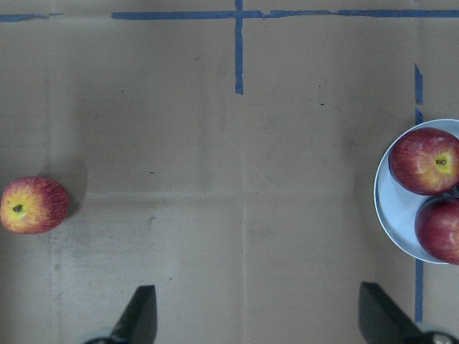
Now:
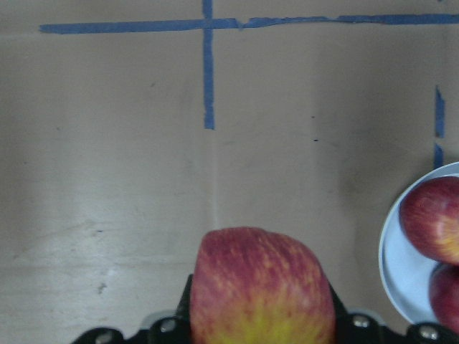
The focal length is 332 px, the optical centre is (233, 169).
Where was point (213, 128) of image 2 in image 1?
[242, 93]
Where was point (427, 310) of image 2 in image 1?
[416, 244]
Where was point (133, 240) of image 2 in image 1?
[177, 181]
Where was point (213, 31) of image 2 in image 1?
[243, 19]
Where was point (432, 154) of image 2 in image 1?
[414, 117]
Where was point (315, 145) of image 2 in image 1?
[322, 108]
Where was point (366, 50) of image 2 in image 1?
[361, 36]
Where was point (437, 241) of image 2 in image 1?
[417, 171]
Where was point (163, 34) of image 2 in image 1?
[205, 21]
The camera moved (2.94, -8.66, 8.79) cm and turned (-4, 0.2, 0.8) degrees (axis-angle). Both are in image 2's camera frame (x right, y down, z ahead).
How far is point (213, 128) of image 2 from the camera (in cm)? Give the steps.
Match in image 1: (242, 93)
Lens distortion: small
With the camera's turn undone = (242, 93) rotated by (4, -0.2, -0.8) degrees = (240, 68)
Disparity in y = 68 − 128 = -60 px
Pixels from centre = 68 − 169 = -101 px
Depth = (focal length × move down − pixels from centre × move ahead) / disparity = (332 × (-8.66) − (-101) × 8.79) / (-60) = (-2875.12 − (-887.79)) / (-60) = -1987.33 / (-60) = 33.1 cm
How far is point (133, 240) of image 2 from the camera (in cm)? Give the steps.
Match in image 1: (177, 181)
Lens distortion: small
With the camera's turn undone = (177, 181) rotated by (4, -0.2, -0.8) degrees = (176, 159)
Disparity in y = 159 − 240 = -81 px
Pixels from centre = 159 − 169 = -10 px
Depth = (focal length × move down − pixels from centre × move ahead) / disparity = (332 × (-8.66) − (-10) × 8.79) / (-81) = (-2875.12 − (-87.9)) / (-81) = -2787.22 / (-81) = 34.4 cm
